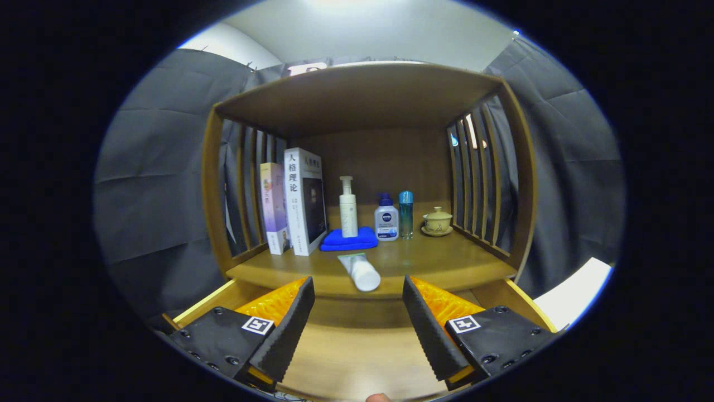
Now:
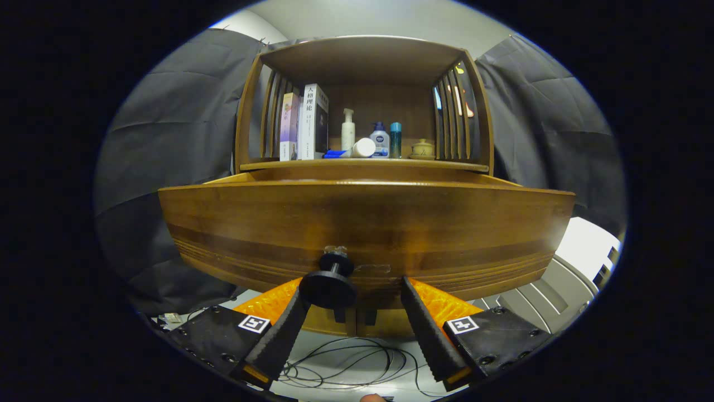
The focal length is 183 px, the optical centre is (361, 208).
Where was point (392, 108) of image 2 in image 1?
[400, 161]
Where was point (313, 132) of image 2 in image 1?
[303, 221]
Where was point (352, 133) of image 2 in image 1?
[353, 210]
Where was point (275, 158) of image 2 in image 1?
[265, 250]
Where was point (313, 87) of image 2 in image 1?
[295, 153]
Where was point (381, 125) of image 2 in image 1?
[387, 198]
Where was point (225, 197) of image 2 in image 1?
out of view
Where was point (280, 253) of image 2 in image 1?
out of view
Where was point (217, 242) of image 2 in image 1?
out of view
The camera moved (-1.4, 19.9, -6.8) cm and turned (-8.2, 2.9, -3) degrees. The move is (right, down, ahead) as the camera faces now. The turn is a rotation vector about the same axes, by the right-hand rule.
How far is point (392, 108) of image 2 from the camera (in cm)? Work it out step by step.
Same point in image 1: (400, 161)
Lens distortion: too large to triangulate
Depth by eye ≈ 58.3 cm
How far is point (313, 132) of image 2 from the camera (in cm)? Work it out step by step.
Same point in image 1: (303, 221)
Lens distortion: too large to triangulate
Depth by eye ≈ 42.9 cm
